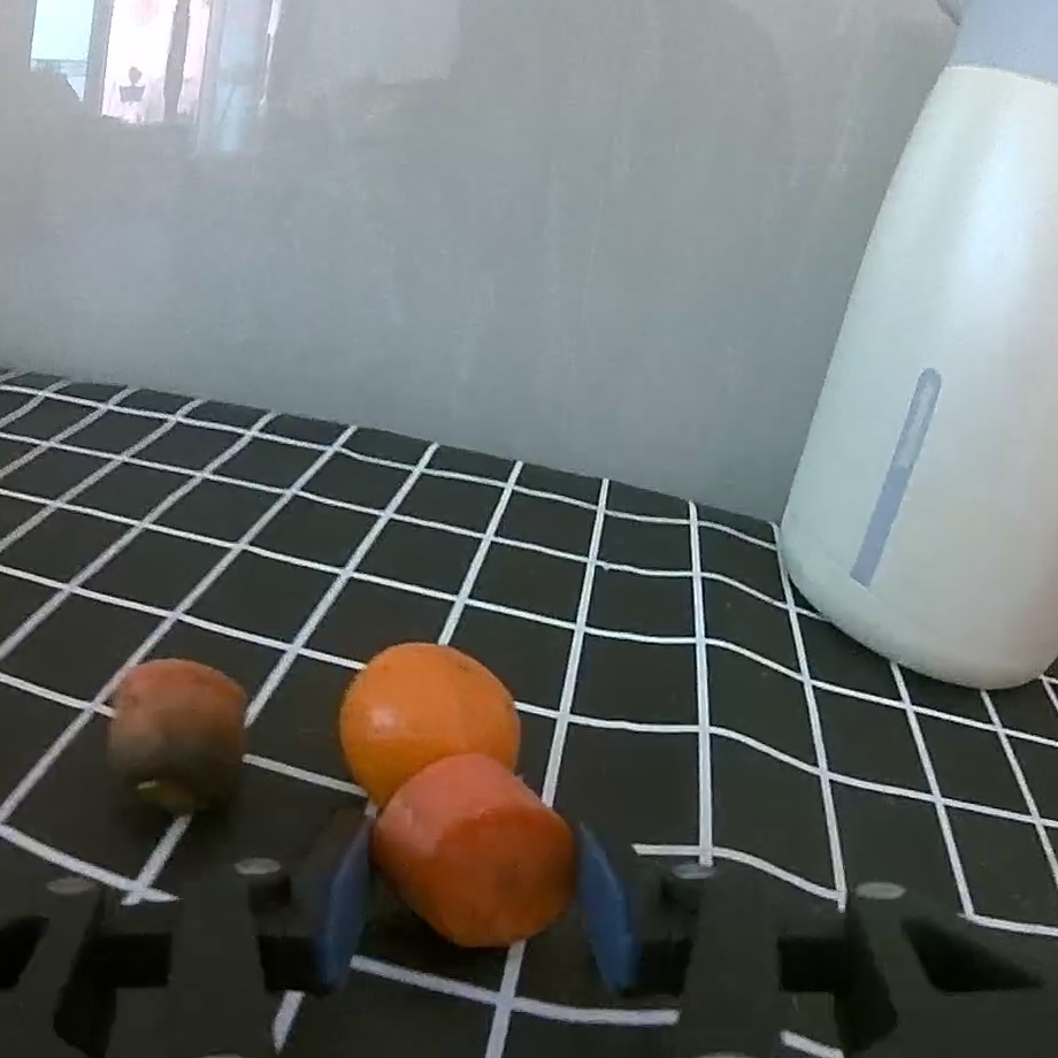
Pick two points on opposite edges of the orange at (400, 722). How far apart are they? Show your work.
Physical span ≈ 3.7 cm
Edges: (340, 739), (509, 693)
Span in pixels = √((509 − 340)² + (739 − 693)²) = 175 px
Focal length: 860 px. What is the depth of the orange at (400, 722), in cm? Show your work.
Depth = focal length × physical span ÷ span in pixels = 860 × 3.7 ÷ 175 = 18.2 cm
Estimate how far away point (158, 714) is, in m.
0.164
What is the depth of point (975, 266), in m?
0.213
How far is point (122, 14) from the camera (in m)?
0.317
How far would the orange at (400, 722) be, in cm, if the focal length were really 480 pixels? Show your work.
Depth = focal length × physical span ÷ span in pixels = 480 × 3.7 ÷ 175 = 10.1 cm
